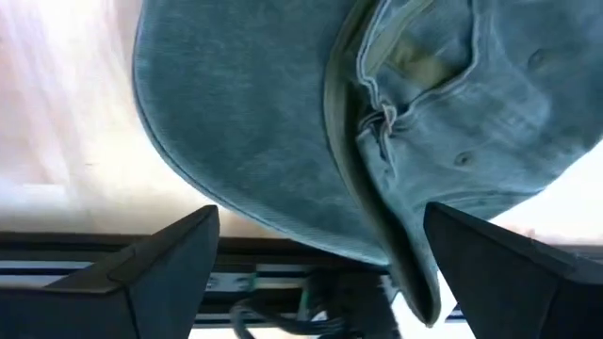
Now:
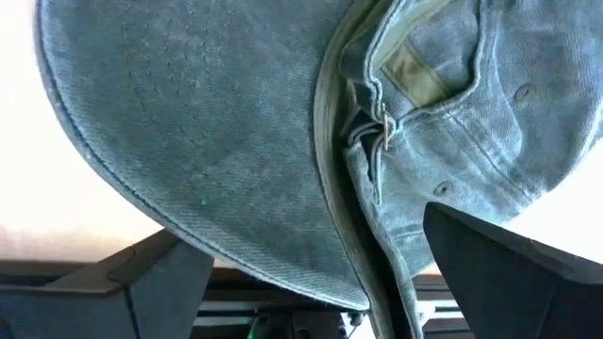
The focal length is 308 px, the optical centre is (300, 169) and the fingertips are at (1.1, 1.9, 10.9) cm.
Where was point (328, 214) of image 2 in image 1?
[345, 189]
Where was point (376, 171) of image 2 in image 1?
[387, 151]
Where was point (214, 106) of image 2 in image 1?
[247, 118]
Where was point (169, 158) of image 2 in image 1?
[218, 157]
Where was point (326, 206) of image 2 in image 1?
[343, 184]
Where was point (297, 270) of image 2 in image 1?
[322, 233]
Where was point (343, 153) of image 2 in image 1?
[355, 139]
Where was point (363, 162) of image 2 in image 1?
[371, 145]
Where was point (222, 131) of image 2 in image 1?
[255, 134]
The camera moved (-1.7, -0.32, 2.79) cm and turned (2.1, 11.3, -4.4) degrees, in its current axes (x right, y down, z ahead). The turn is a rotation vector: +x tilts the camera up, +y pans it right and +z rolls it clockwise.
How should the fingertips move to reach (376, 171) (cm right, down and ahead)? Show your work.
Match in image 1: (387, 151)
Lens distortion: small
Corrected for the turn = (387, 151) rotated by (-2.1, -11.3, 4.4) degrees = (325, 167)
Parallax in x = 325 − 376 = -51 px
Pixels from centre = 325 − 300 = 25 px
Depth = (focal length × move right − pixels from centre × move ahead) / parallax = (308 × (-1.7) − 25 × 2.79) / (-51) = (-523.6 − 69.75) / (-51) = -593.35 / (-51) = 11.6 cm
Right of the camera = (x − centre x) × depth / focal length = (376 − 300) × 11.6 / 308 = 2.9 cm
Down from the camera = (y − centre y) × depth / focal length = (171 − 169) × 11.6 / 308 = 0.1 cm
From the fingertips = (right, down, depth) − fingertips = (2.9, 0.1, 11.6) − (1.1, 1.9, 10.9) = (1.8, -1.8, 0.7) cm
Between the fingers? maybe
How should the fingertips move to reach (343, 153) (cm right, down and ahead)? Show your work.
Match in image 1: (355, 139)
Lens distortion: small
Corrected for the turn = (355, 139) rotated by (-2.1, -11.3, 4.4) degrees = (295, 153)
Parallax in x = 295 − 343 = -48 px
Pixels from centre = 295 − 300 = -5 px
Depth = (focal length × move right − pixels from centre × move ahead) / parallax = (308 × (-1.7) − (-5) × 2.79) / (-48) = (-523.6 − (-13.95)) / (-48) = -509.65 / (-48) = 10.6 cm
Right of the camera = (x − centre x) × depth / focal length = (343 − 300) × 10.6 / 308 = 1.5 cm
Down from the camera = (y − centre y) × depth / focal length = (153 − 169) × 10.6 / 308 = -0.6 cm
From the fingertips = (right, down, depth) − fingertips = (1.5, -0.6, 10.6) − (1.1, 1.9, 10.9) = (0.4, -2.5, -0.3) cm
Between the fingers? no
